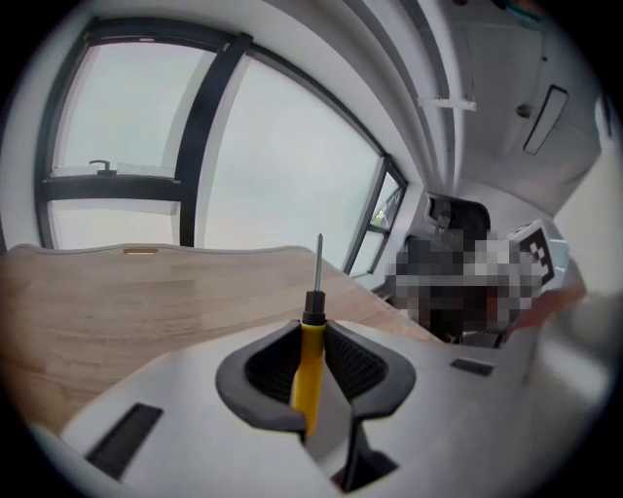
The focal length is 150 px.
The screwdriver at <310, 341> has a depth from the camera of 0.098 m.
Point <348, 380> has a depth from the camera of 0.068 m.
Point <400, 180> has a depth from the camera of 1.854 m.
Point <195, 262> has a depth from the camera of 0.366 m.
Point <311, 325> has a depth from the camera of 0.101 m.
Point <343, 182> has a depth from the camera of 1.284 m.
